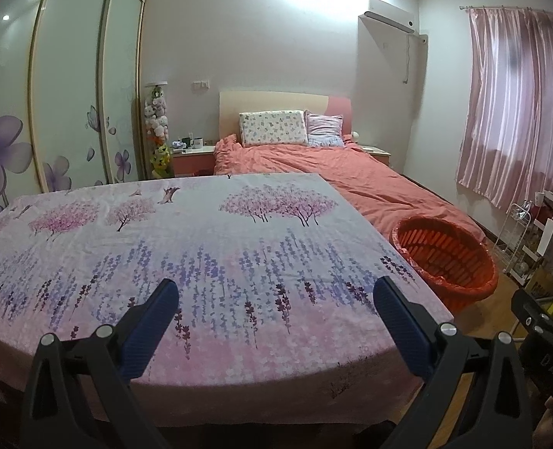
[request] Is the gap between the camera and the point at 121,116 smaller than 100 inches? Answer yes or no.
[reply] Yes
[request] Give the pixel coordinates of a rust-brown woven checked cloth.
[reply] This image doesn't seem to have a rust-brown woven checked cloth in it.
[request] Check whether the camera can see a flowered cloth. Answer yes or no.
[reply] Yes
